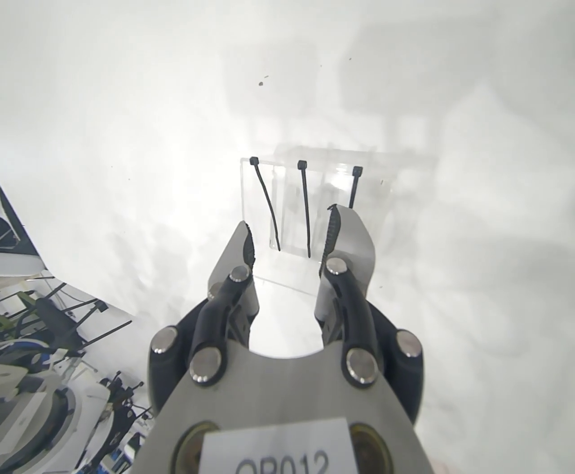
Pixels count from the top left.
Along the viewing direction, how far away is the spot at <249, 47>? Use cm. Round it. ~14 cm
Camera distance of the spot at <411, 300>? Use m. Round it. ~0.17 m
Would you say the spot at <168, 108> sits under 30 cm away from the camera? Yes
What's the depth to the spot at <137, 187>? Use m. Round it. ~0.23 m
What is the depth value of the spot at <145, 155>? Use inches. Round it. ~8 in
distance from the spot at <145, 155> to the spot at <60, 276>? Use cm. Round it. ~48 cm
